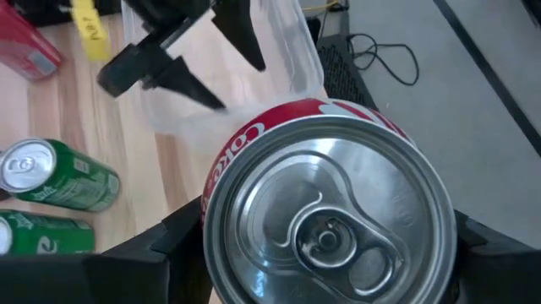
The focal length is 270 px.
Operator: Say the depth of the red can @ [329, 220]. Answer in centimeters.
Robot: 6.7cm.
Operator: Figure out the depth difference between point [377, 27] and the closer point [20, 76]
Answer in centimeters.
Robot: 111.0cm.
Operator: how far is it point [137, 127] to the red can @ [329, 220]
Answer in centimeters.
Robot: 41.3cm.
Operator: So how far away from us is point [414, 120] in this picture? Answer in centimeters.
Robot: 134.7cm.
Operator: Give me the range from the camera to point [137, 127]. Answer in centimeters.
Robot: 41.2cm.
